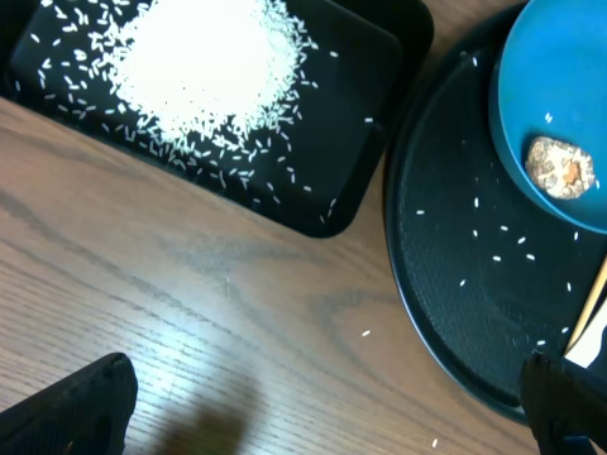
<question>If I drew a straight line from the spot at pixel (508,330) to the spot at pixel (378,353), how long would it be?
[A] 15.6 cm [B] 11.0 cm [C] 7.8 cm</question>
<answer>[B] 11.0 cm</answer>
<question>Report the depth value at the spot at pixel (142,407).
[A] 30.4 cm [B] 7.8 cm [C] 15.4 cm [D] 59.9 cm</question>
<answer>[A] 30.4 cm</answer>
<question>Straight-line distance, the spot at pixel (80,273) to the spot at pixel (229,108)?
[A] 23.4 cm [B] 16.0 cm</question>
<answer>[B] 16.0 cm</answer>
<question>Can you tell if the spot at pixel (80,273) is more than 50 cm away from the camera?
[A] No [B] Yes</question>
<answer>[A] No</answer>
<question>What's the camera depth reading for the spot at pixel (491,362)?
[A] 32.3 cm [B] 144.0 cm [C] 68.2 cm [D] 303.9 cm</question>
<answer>[A] 32.3 cm</answer>
